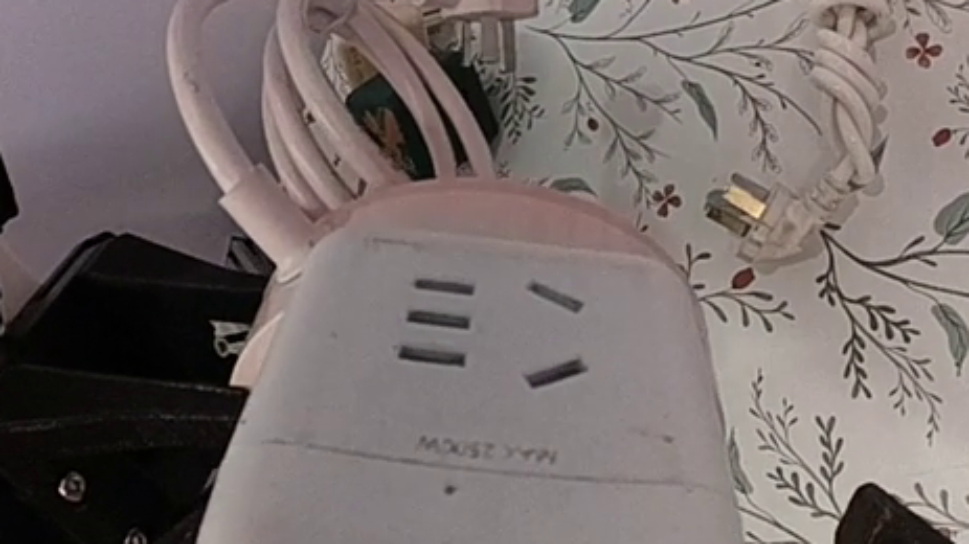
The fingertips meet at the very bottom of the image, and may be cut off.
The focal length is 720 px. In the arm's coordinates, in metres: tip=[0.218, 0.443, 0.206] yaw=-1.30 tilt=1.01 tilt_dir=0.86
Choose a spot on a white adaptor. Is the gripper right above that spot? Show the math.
White adaptor: at (476, 486)
Going straight down, the gripper lands at: (890, 445)
Error right in the picture ≈ 0.020 m (as if seen from straight overhead; perspective puts the point's pixel left of the landing spot)
Error up in the picture ≈ 0.011 m (as if seen from straight overhead; perspective puts the point's pixel below the landing spot)
Picture right, in the arm's axes = (cos(yaw), sin(yaw)) = (cos(-1.30), sin(-1.30)) = (0.267, -0.964)
Picture up, in the arm's axes = (-sin(yaw), cos(yaw)) = (0.964, 0.267)
Move = error right × picture right + error up × picture up = 0.020 × (0.267, -0.964) + 0.011 × (0.964, 0.267) = (0.016, -0.016) m
Target = tip + move = (0.218, 0.443) + (0.016, -0.016) = (0.234, 0.427) m
Length of the move = √(0.016² + (-0.016)²) = 0.023 m
Lined up (within 0.02 m)? 0.023 ≥ 0.02, so no
